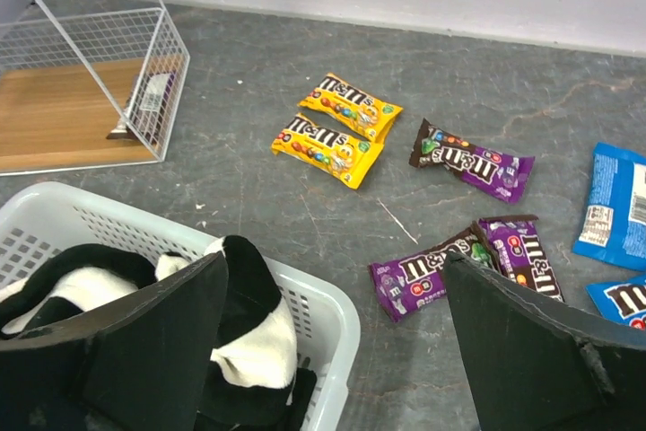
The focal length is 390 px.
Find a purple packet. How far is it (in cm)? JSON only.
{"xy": [492, 170], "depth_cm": 41.6}
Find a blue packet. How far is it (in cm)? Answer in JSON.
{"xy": [613, 238], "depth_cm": 37.3}
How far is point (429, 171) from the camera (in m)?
0.450
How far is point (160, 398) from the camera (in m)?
0.093
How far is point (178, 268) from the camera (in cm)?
33.1
